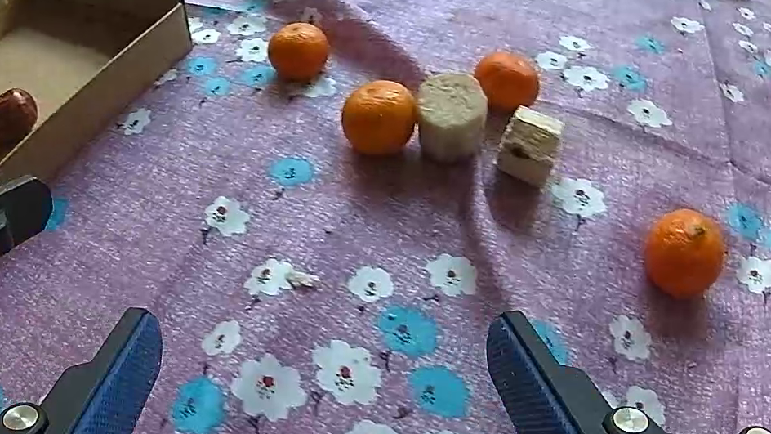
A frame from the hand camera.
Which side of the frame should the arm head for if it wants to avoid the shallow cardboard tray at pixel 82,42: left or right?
right

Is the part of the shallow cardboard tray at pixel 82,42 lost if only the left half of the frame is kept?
no

